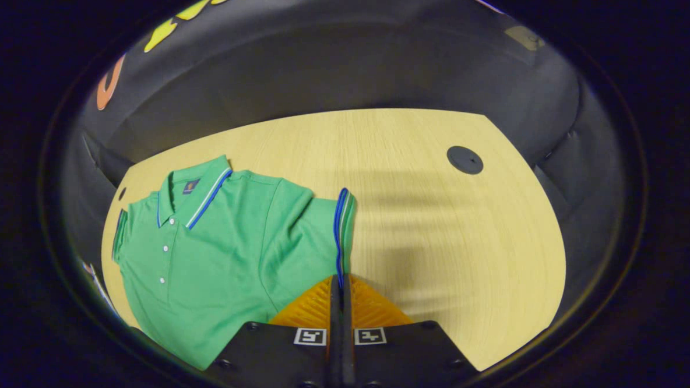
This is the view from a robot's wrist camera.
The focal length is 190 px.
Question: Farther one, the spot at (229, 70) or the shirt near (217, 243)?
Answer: The spot at (229, 70).

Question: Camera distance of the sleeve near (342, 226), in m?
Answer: About 0.172m.

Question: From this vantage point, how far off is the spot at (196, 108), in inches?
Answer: About 9.6in.

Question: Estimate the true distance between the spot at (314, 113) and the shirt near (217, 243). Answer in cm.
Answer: About 27.6cm.

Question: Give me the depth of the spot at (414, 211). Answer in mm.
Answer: About 180mm.

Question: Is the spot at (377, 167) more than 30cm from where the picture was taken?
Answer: No.

